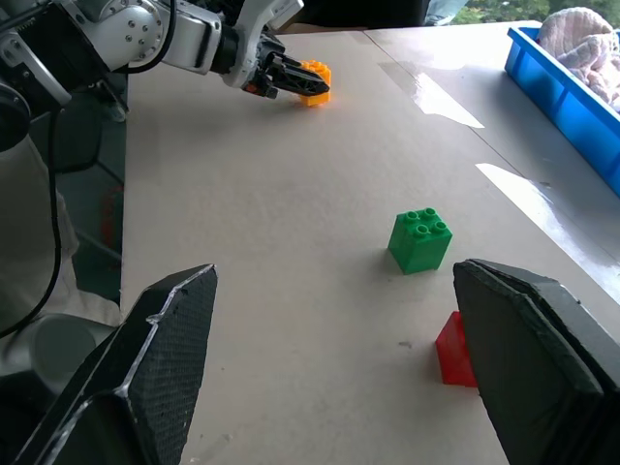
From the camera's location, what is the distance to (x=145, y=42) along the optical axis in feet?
1.101

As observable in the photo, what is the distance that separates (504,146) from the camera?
0.428 meters

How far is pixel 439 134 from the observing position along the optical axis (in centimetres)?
44.1

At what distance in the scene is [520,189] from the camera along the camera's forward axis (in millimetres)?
375

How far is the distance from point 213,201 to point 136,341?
0.289 m

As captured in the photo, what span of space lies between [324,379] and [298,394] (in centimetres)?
1.8

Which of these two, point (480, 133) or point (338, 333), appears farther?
point (480, 133)

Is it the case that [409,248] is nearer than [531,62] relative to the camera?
Yes

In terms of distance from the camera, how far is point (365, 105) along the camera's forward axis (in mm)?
479

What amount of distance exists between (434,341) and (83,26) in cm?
36.5

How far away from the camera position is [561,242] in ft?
1.064

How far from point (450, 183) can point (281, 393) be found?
10.36 inches

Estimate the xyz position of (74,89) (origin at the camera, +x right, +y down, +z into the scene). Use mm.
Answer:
(-205, -127, 332)

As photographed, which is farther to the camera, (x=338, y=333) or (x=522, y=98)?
(x=522, y=98)

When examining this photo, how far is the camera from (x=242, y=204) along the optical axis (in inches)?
13.57

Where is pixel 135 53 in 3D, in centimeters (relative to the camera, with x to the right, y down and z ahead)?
(-15.3, -16.1, 33.8)

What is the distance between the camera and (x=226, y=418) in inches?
8.47
